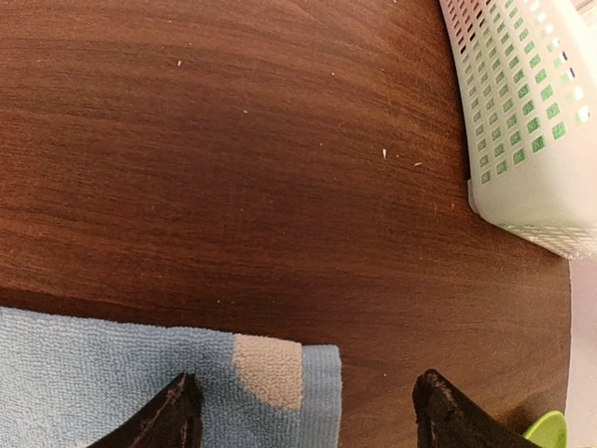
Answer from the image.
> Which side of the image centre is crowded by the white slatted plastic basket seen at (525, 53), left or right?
right
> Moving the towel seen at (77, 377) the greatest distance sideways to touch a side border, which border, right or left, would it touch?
right
